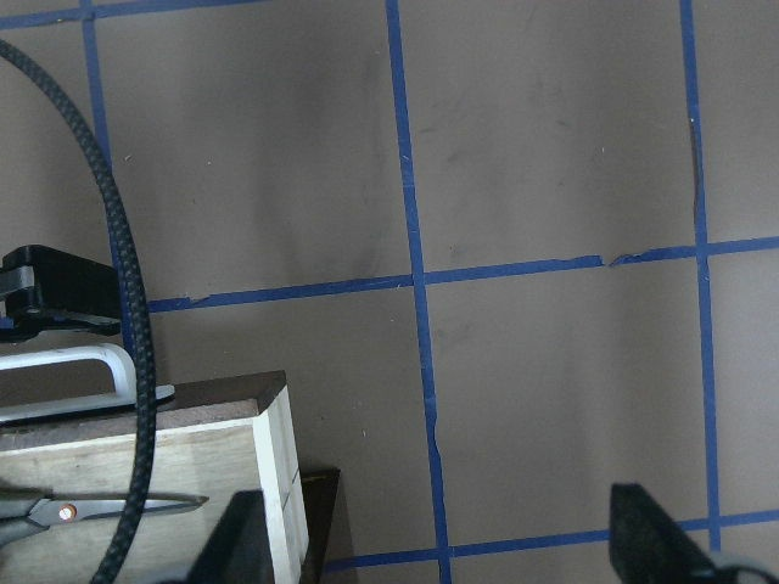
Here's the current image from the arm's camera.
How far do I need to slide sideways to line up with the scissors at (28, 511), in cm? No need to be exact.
24 cm left
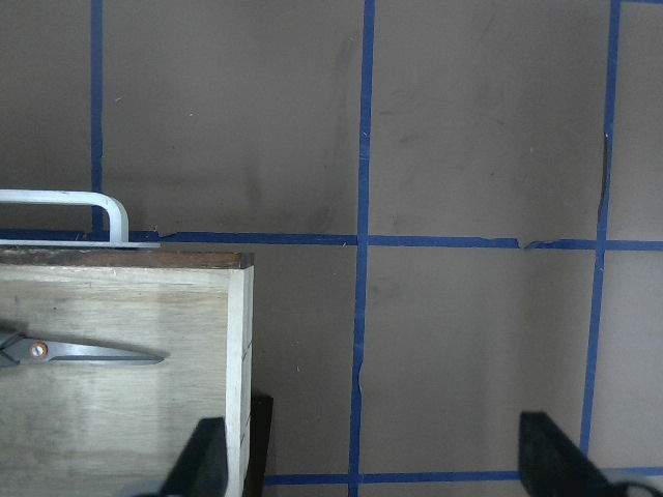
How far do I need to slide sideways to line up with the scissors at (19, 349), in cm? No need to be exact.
22 cm left
